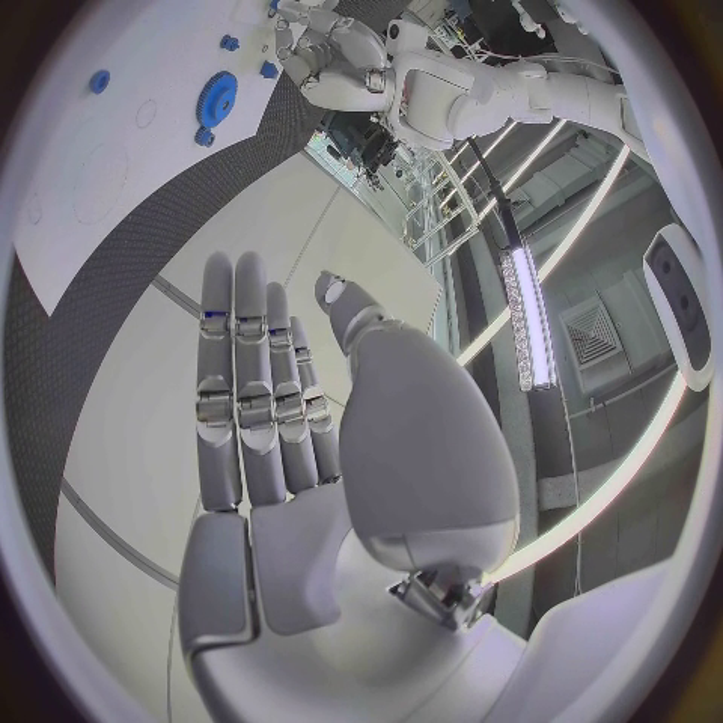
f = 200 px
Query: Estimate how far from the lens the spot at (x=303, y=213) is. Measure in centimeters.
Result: ~124.2 centimeters
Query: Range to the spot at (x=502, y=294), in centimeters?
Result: ~221.6 centimeters
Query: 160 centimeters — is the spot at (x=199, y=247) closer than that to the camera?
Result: Yep
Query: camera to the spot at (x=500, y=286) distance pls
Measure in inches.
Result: ~88.3 inches
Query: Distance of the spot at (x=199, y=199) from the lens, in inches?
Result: ~10.1 inches
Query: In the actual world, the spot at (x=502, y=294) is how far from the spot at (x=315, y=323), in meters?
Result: ~2.423 meters
